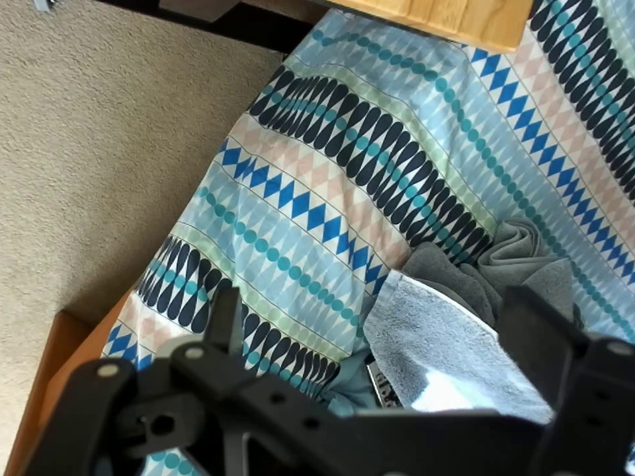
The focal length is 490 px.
Which is at a greater distance from the camera, the point at (194, 247) or the point at (105, 304)?
The point at (105, 304).
Find the depth of the point at (539, 97). (in cm) A rough figure will do. Spell it out.
Seventy centimetres.
Can you tell how far the point at (16, 223) is from the camera? (in cm) A rough figure will do. Spell it out.
One hundred two centimetres.
Is the point at (118, 184) nearer than 50 centimetres to the camera or not?
No.
How far does the camera sit from the point at (587, 373)? (in cm) A rough figure will do. Spell it out.
Eleven centimetres.
